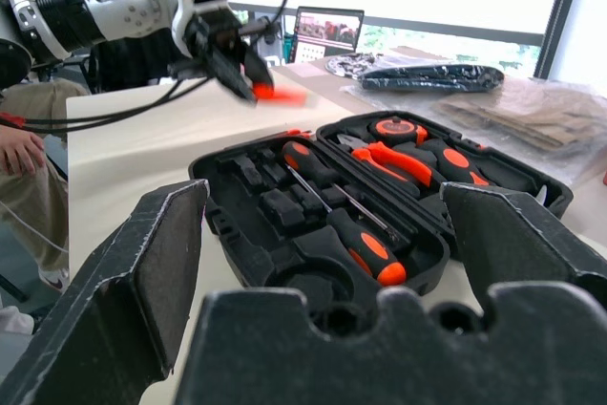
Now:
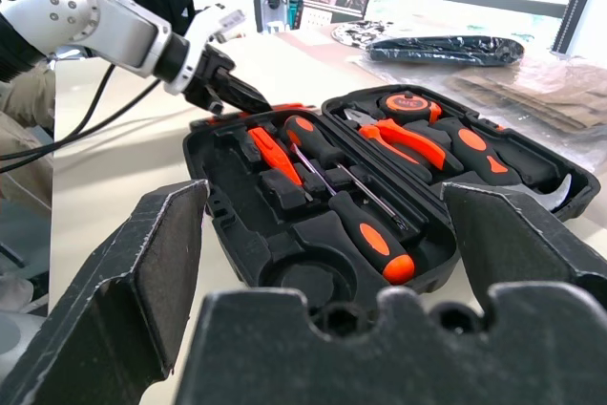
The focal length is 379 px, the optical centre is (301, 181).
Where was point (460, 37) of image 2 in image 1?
[444, 66]
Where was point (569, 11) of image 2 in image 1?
[546, 40]
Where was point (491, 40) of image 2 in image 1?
[473, 68]
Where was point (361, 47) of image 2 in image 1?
[353, 77]
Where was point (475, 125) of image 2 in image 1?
[459, 145]
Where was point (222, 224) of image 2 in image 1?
[229, 240]
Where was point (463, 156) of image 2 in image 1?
[448, 173]
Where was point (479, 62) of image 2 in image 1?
[463, 88]
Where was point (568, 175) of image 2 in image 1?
[544, 186]
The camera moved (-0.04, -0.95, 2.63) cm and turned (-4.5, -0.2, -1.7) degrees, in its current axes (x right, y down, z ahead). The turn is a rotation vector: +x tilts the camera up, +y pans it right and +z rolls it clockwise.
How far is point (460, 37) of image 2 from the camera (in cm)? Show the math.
Same point in image 1: (444, 66)
Lens distortion: small
Without the rotation = (444, 66) rotated by (4.5, 0.2, 1.7) degrees = (453, 37)
Disparity in x = 453 - 460 = -7 px, too small to triangulate
Estimated depth ~ 56.9 cm
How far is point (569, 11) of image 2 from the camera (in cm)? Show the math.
Same point in image 1: (546, 40)
Lens distortion: small
Without the rotation = (546, 40) rotated by (4.5, 0.2, 1.7) degrees = (561, 12)
Disparity in x = 561 - 569 = -8 px, too small to triangulate
Estimated depth ~ 83.6 cm
